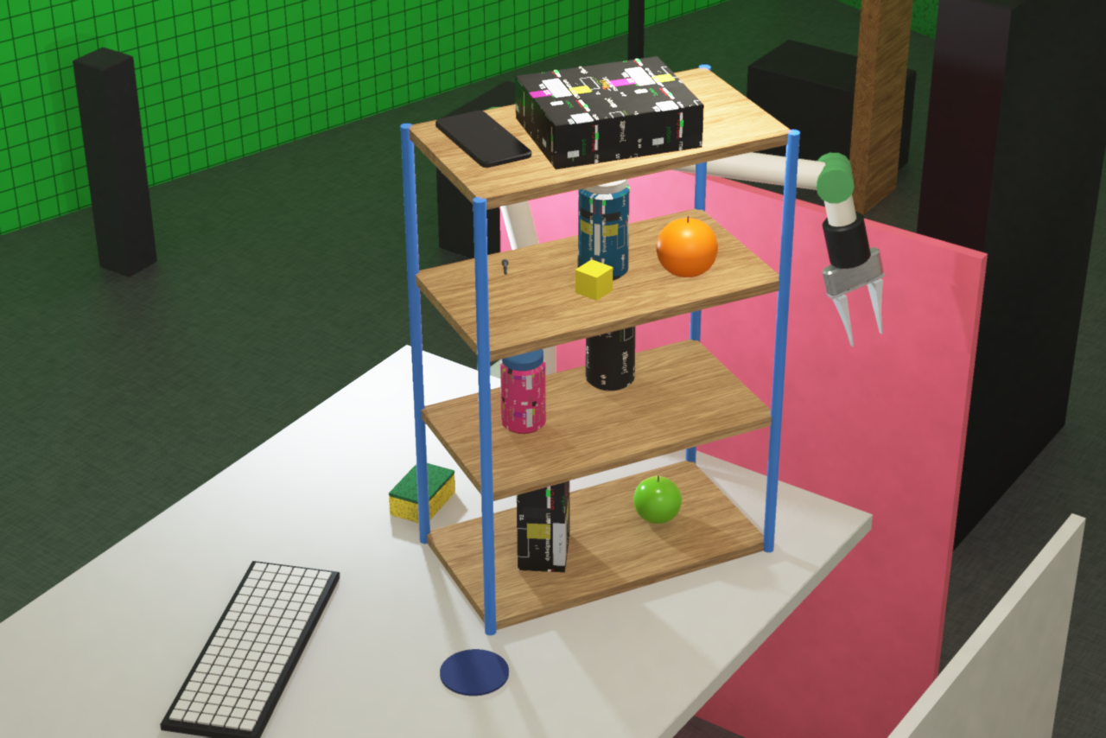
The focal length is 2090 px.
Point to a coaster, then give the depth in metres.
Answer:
[474,672], 2.777 metres

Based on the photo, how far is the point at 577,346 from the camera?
369.1 cm

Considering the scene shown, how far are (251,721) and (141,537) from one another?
1.565 feet

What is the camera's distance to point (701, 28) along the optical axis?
6.831 meters

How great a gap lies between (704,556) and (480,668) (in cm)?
38.9

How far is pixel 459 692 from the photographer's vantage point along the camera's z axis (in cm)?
274.5

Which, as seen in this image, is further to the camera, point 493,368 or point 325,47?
point 325,47

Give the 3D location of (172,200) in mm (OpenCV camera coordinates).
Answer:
(-1054, -468, 5787)

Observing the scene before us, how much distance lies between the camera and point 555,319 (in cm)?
269.8

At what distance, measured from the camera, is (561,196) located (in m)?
3.560

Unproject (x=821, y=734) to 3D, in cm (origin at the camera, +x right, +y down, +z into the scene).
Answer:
(48.3, 65.7, 376.3)

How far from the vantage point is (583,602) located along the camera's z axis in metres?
2.908

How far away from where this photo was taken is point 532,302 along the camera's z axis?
2735 mm

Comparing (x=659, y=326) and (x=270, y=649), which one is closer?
(x=270, y=649)

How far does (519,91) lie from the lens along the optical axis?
2.674 m

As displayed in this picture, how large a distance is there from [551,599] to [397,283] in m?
2.571

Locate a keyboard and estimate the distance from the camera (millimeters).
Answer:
(251, 652), 2795 millimeters

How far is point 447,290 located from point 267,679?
56.4 cm

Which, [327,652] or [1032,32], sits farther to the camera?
[1032,32]
